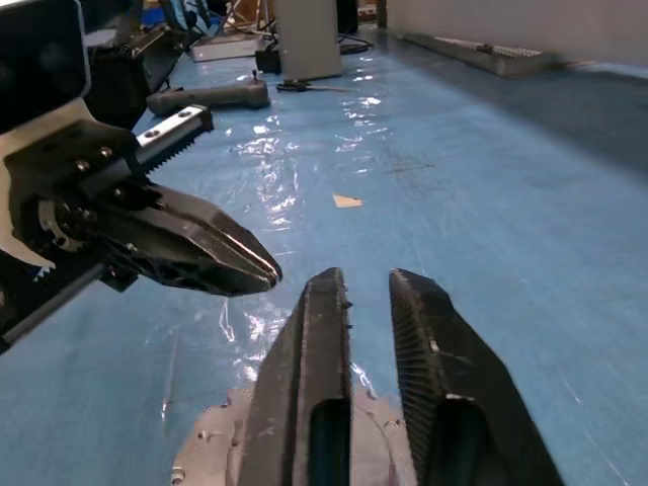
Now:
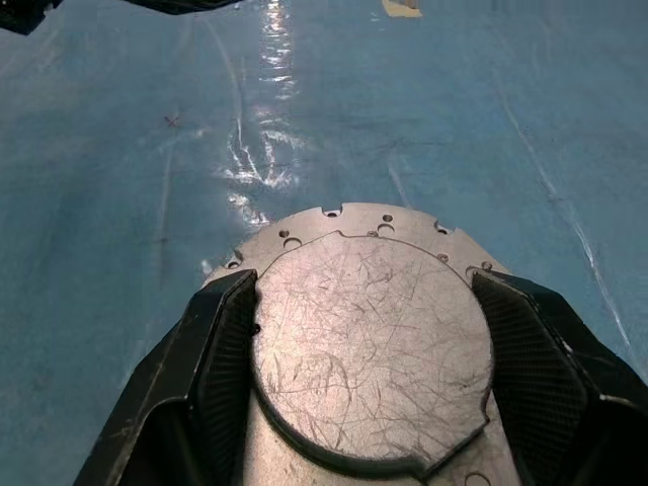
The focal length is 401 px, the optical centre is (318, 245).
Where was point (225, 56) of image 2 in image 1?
hidden
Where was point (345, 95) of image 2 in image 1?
[304, 274]
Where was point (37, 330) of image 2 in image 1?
out of view
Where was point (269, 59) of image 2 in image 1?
hidden
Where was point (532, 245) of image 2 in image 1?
hidden
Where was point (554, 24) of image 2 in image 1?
[459, 198]
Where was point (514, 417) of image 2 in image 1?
on the gripper
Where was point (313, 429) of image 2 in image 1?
out of view
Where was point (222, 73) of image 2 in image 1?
hidden
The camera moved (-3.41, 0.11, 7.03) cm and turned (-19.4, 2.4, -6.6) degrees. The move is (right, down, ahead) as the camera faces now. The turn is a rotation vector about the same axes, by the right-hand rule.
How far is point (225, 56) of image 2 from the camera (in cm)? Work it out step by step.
Same point in image 1: hidden, so can't triangulate
Depth ≈ 23.3 cm
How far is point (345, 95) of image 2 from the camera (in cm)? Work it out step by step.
Same point in image 1: (304, 274)
Lens distortion: small
Without the rotation = (304, 274) rotated by (19.4, -2.4, 6.6) degrees = (291, 133)
Shift in x = 291 - 345 = -54 px
Pixels from centre = 291 - 318 = -27 px
Depth = (focal length · move right - pixels from centre · move ahead) / shift = (401 · (-3.41) - (-27) · 7.03) / (-54) = (-1367.41 - (-189.81)) / (-54) = -1177.6 / (-54) = 21.8 cm
